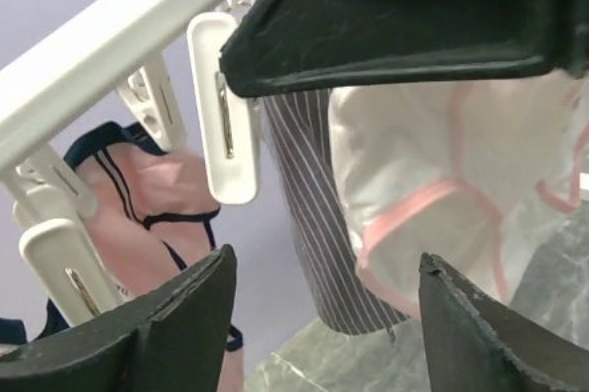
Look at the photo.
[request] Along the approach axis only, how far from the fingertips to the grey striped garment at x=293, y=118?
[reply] 0.157 m
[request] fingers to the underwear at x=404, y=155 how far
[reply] 0.099 m
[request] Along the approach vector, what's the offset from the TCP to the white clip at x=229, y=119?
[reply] 0.039 m
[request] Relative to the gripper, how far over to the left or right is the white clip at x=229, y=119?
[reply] Left: 0.030 m
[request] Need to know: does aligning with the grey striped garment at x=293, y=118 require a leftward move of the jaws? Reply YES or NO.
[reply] YES
